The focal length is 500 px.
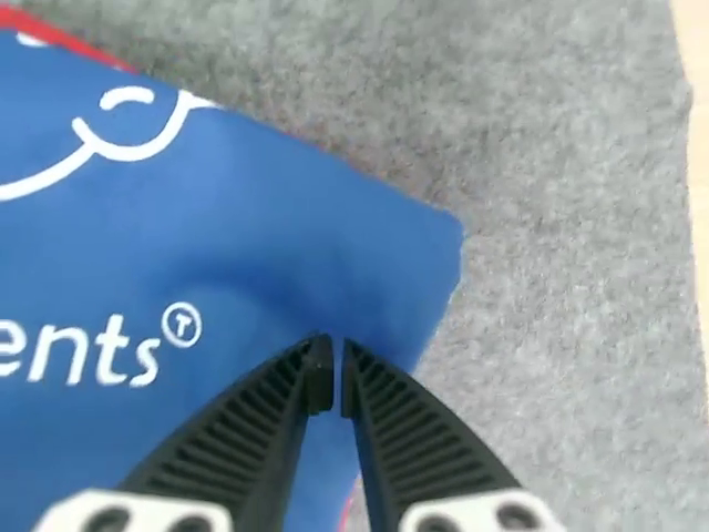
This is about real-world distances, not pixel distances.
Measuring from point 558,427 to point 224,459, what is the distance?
0.179 m

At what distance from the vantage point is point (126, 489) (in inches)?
3.05

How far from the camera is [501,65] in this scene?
19.7 centimetres

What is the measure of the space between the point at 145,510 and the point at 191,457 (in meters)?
0.015

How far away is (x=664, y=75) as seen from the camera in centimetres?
22.3

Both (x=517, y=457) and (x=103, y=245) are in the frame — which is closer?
(x=103, y=245)

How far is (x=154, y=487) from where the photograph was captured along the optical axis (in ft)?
0.260

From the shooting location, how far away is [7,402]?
0.126 metres

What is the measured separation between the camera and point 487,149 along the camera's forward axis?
0.199 metres

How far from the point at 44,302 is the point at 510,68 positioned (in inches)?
7.05

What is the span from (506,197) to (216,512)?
6.51 inches

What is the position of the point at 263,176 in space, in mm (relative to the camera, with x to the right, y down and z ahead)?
(-28, -25, 139)

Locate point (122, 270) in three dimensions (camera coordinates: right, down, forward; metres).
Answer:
(-0.064, 0.001, 0.133)

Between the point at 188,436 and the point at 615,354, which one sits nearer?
the point at 188,436

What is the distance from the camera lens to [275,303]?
146 mm

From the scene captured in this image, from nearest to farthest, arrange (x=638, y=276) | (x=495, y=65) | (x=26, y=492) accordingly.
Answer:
(x=26, y=492), (x=495, y=65), (x=638, y=276)

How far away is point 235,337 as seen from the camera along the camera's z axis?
0.471 ft

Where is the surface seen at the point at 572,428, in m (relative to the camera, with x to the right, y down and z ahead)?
(0.093, 0.073, 0.226)

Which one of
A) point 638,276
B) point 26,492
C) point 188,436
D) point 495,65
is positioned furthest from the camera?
point 638,276

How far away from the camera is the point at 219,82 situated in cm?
16.6

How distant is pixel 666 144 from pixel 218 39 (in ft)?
0.641

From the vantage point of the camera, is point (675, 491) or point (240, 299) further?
point (675, 491)

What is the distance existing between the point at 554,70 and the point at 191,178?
0.154 metres
